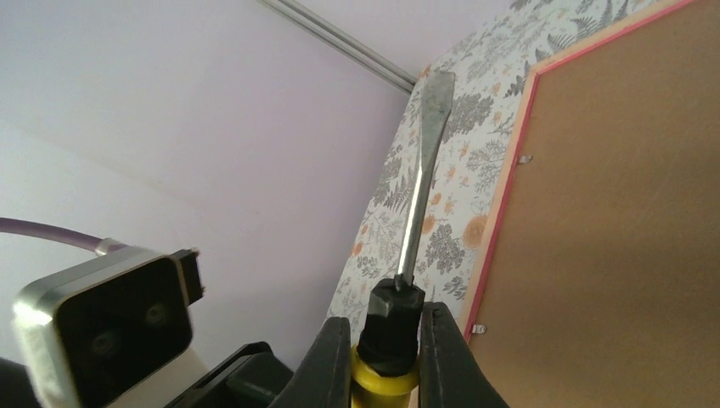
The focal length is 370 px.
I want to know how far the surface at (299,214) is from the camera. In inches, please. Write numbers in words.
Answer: twenty-nine inches
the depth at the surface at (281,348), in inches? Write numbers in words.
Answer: twenty-eight inches
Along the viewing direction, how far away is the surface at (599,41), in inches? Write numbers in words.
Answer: fourteen inches
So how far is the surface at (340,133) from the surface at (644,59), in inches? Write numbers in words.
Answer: twenty-two inches
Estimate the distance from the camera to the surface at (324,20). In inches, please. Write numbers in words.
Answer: thirty inches
